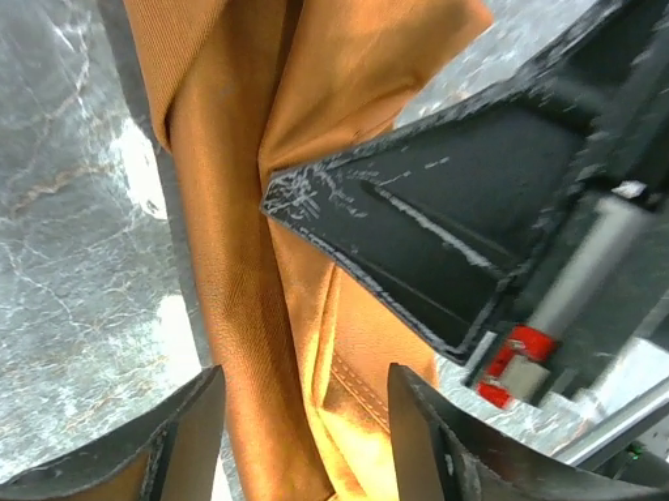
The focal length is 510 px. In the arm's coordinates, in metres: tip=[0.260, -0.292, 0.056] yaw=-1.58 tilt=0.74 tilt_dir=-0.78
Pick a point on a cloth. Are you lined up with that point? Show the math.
Cloth: pixel (264, 85)
Where the gripper would land if lowered straight down: (249, 335)
Gap right in the picture ≈ 0.011 m
Gap up in the picture ≈ 0.080 m
Picture right, in the arm's axes = (cos(yaw), sin(yaw)) = (cos(-1.58), sin(-1.58)) = (-0.009, -1.000)
Picture up, in the arm's axes = (-sin(yaw), cos(yaw)) = (1.000, -0.009)
Move = gap right · picture right + gap up · picture up = 0.011 · (-0.009, -1.000) + 0.080 · (1.000, -0.009) = (0.080, -0.012) m
New position = tip + move = (0.260, -0.292) + (0.080, -0.012) = (0.340, -0.304) m
Length of the move = √(0.080² + (-0.012)²) = 0.081 m
Lined up (within 0.02 m)? 0.081 ≥ 0.02, so no
